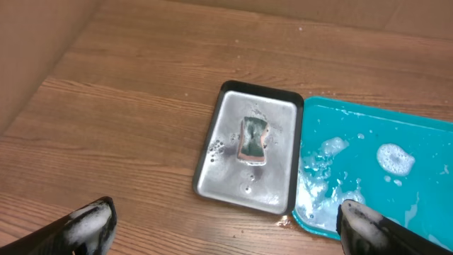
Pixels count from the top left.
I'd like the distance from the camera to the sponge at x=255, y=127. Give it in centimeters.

47.9

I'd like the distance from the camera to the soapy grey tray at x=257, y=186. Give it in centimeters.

44.1

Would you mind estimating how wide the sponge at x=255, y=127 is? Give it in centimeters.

4.8

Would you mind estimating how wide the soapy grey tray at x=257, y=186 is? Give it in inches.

7.6

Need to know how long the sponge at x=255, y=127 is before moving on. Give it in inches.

3.7

